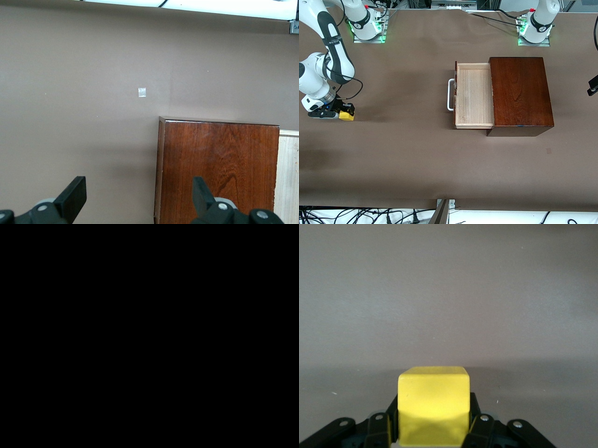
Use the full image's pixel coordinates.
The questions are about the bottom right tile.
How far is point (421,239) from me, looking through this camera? About 8.4 inches
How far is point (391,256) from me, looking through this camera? About 8.5 inches
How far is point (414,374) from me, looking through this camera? About 4.8 inches
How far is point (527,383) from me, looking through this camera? About 8.2 inches
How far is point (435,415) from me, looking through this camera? About 4.6 inches
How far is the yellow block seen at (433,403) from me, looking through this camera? About 4.6 inches
